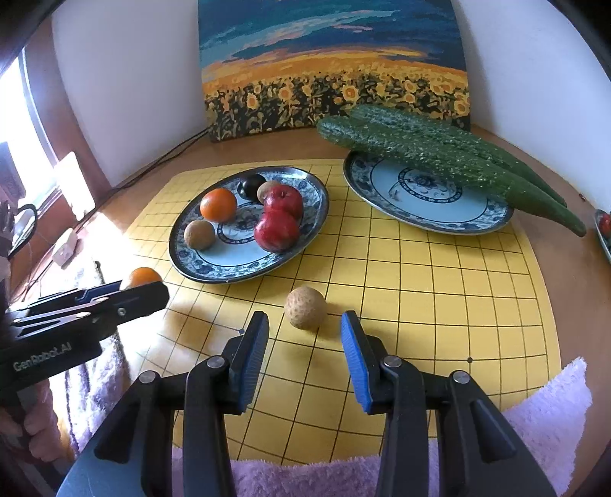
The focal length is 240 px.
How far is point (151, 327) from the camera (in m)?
0.151
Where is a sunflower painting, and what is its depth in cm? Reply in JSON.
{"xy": [332, 65], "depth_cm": 29.4}
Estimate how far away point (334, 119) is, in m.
0.217
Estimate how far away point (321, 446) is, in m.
0.090
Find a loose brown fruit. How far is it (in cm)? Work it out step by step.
Location: (304, 308)
Edges: (301, 329), (311, 287)
Size in pixels = sqrt((311 - 301)^2 + (329 - 287)^2) = 43 px
Real size ≈ 2.4 cm
Depth = focal length * real size / size in pixels = 240 * 2.4 / 43 = 13.4 cm
